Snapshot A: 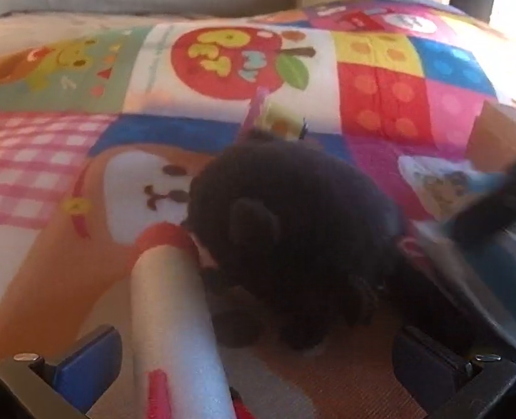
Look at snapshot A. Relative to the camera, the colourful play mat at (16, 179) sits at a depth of 26.9cm.
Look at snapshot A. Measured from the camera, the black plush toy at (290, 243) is 17.2cm away.
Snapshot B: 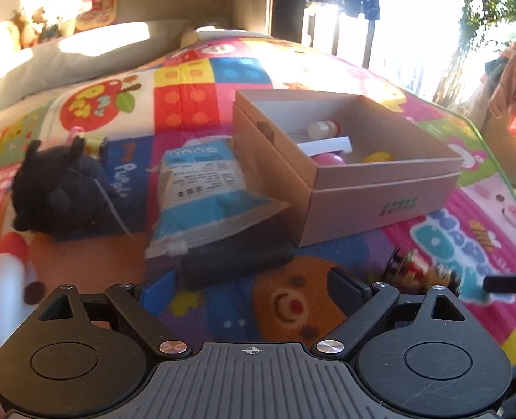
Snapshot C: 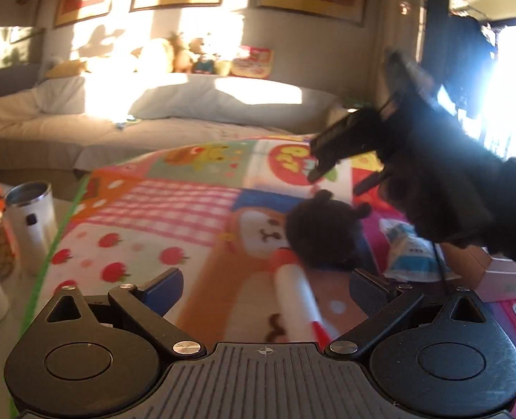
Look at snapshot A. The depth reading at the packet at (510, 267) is 16.6cm.
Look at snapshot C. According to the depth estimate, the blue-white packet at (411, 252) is 26.2cm from the camera.
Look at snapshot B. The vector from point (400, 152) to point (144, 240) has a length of 30.9cm.
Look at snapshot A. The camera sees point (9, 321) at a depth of 17.6cm.
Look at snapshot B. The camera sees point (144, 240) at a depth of 19.1cm.
